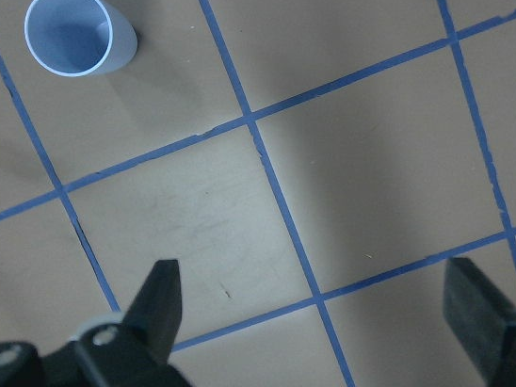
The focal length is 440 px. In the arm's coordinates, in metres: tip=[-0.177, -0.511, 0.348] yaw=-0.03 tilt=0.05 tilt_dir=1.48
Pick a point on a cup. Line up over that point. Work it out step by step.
Cup: at (80, 32)
Spot straight below the gripper: (296, 145)
Offset right in the picture ~ -0.230 m
Offset up in the picture ~ 0.127 m
Picture right, in the arm's axes = (cos(yaw), sin(yaw)) = (cos(-0.03), sin(-0.03)) = (1.000, -0.030)
Picture up, in the arm's axes = (-sin(yaw), cos(yaw)) = (0.030, 1.000)
Move = offset right * picture right + offset up * picture up = -0.230 * (1.000, -0.030) + 0.127 * (0.030, 1.000) = (-0.226, 0.134) m
Target = tip + move = (-0.177, -0.511) + (-0.226, 0.134) = (-0.403, -0.377) m
Length of the move = sqrt((-0.226)**2 + 0.134**2) = 0.263 m
Already lined up (within 0.02 m)? 0.263 >= 0.02, so no
